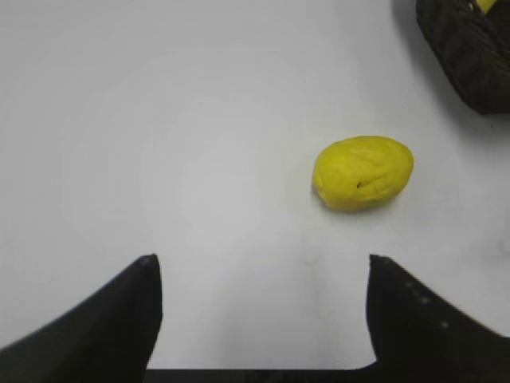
Measured at the fingertips, my distance to the basket at <471, 57> is twelve inches.
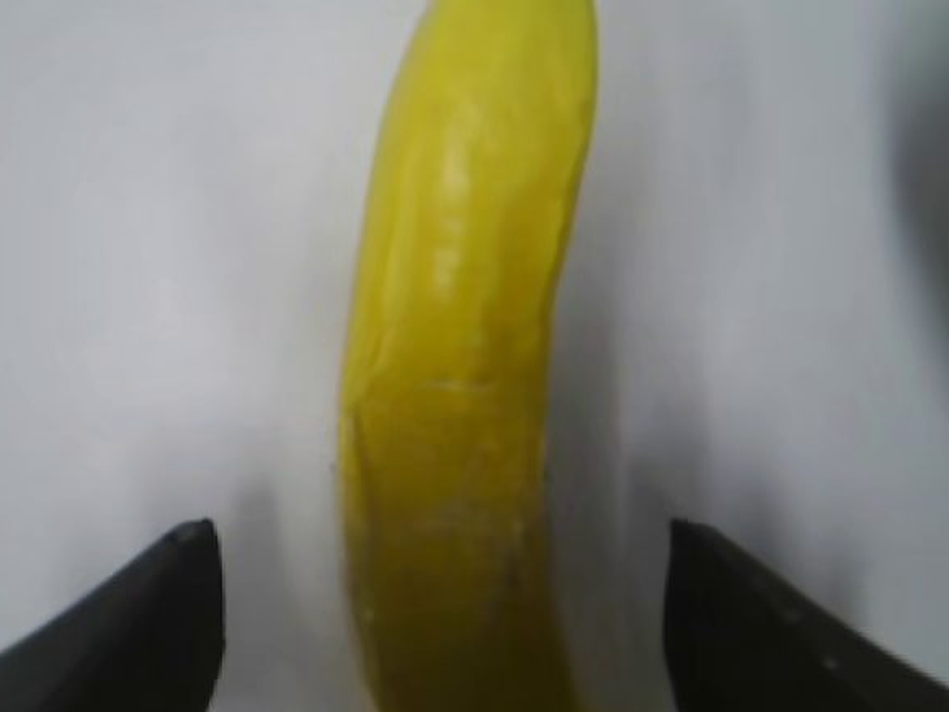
Measured at the fingertips, my distance to the banana at <459, 410> is one inch.
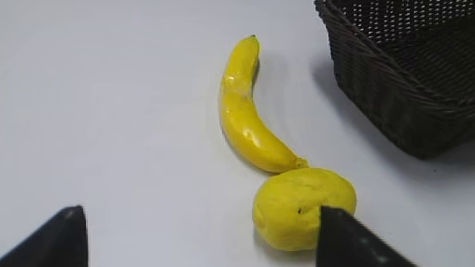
Measured at the fingertips, my distance to the basket at <379, 86> is thirteen inches.
